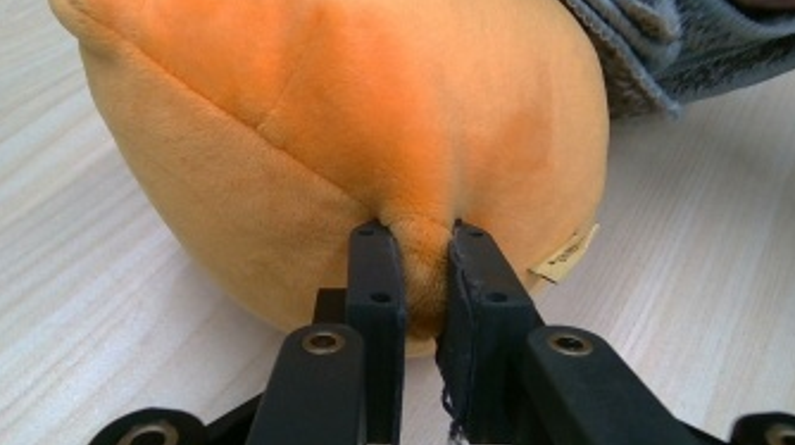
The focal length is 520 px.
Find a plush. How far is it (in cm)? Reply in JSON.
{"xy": [343, 120], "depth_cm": 10.4}
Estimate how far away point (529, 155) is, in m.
0.10
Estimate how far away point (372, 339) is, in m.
0.08
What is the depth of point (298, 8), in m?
0.10
